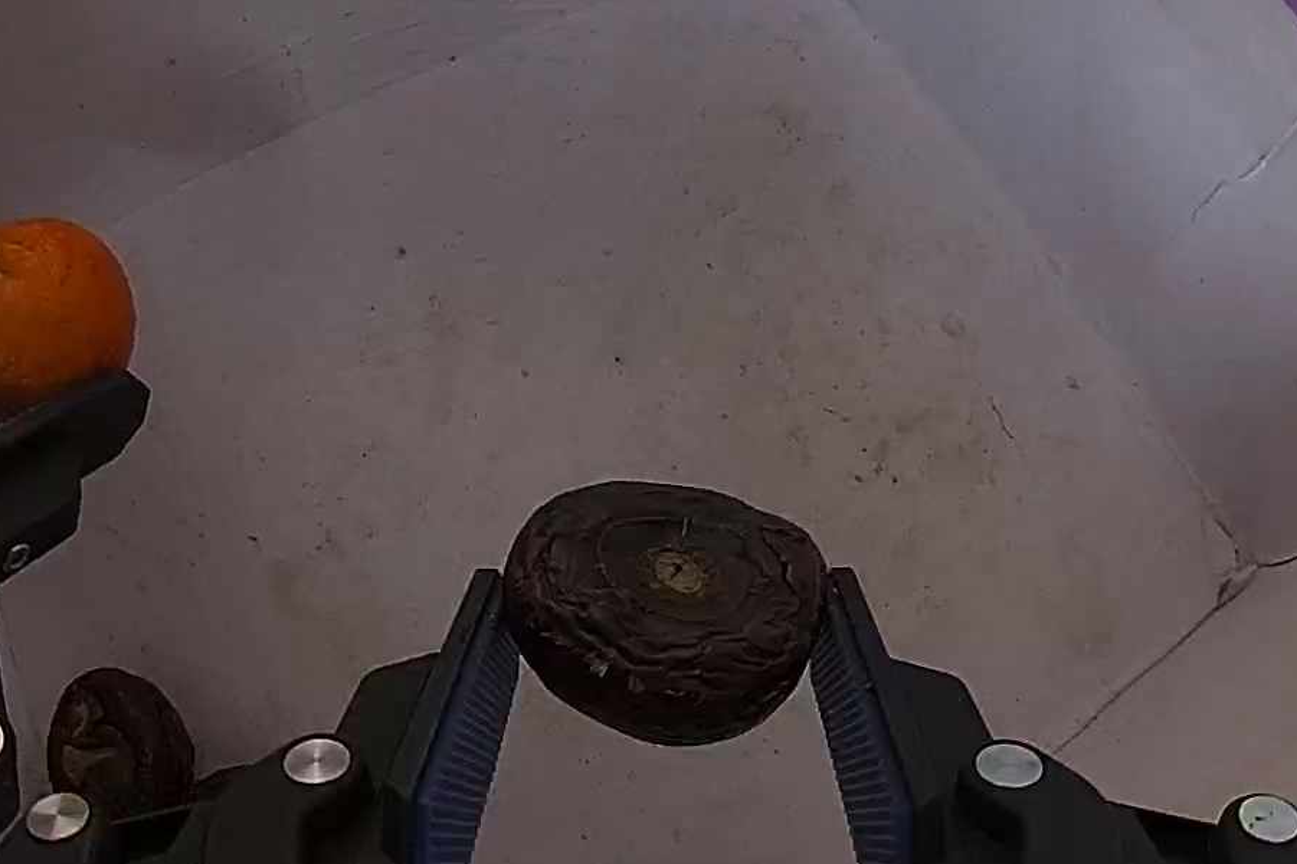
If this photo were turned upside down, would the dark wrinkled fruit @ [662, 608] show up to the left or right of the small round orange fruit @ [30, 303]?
left

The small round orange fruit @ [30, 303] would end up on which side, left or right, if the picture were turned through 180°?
right

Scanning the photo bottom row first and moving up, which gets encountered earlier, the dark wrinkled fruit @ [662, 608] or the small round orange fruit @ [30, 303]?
the dark wrinkled fruit

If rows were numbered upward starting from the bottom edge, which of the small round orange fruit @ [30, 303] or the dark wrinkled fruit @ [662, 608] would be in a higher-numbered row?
the small round orange fruit

